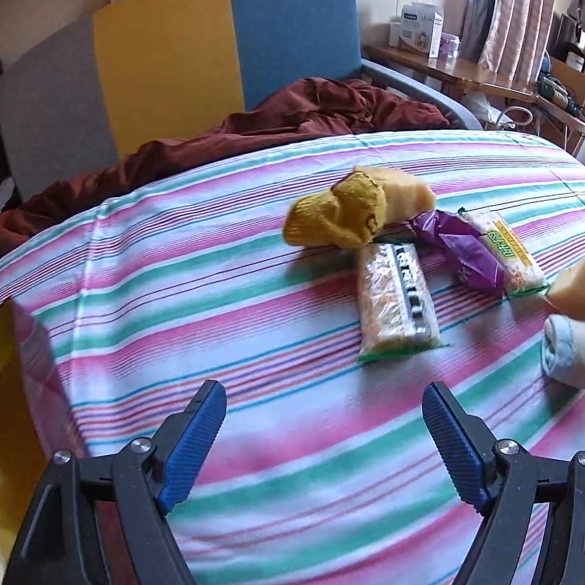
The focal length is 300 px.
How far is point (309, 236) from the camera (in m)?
0.216
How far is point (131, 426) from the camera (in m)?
0.157
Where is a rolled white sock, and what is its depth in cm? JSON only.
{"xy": [578, 351], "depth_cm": 15.3}
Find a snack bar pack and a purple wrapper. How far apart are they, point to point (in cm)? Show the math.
Snack bar pack: at (397, 299), depth ≈ 19.2 cm
Purple wrapper: at (465, 248), depth ≈ 20.4 cm
Difference in the image plane ≈ 7.0 cm
Depth difference = 20.4 - 19.2 = 1.2 cm
Distance = √(difference in the image plane² + depth difference²) = √(7.0² + 1.2²) = 7.1 cm
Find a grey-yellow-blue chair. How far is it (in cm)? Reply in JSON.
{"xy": [168, 66], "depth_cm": 51.4}
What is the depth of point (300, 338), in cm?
19.8
